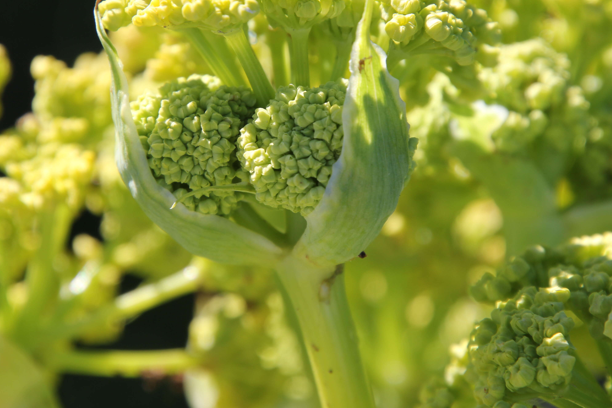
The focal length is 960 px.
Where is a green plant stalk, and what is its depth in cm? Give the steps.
Pixel: (132, 303)
Edges: (43, 338), (200, 275)
Size in pixels = sqrt((200 - 43)^2 + (338 - 275)^2) = 169 px
Real size ≈ 4.1 cm
Depth = focal length * real size / size in pixels = 960 * 4.1 / 169 = 23.3 cm
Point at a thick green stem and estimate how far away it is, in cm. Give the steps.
Pixel: (122, 362)
Edges: (48, 364), (195, 360)
Size in pixels = sqrt((195 - 48)^2 + (364 - 360)^2) = 147 px
Real size ≈ 3.6 cm
Depth = focal length * real size / size in pixels = 960 * 3.6 / 147 = 23.5 cm
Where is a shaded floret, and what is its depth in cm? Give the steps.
Pixel: (193, 137)
Edges: (184, 79), (206, 212)
Size in pixels = sqrt((206 - 184)^2 + (212 - 79)^2) = 135 px
Real size ≈ 2.2 cm
Depth = focal length * real size / size in pixels = 960 * 2.2 / 135 = 15.6 cm
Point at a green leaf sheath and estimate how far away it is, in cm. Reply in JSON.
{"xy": [363, 160], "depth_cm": 14.8}
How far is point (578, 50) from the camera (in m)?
0.213
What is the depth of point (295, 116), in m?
0.150
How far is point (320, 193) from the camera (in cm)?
14.9
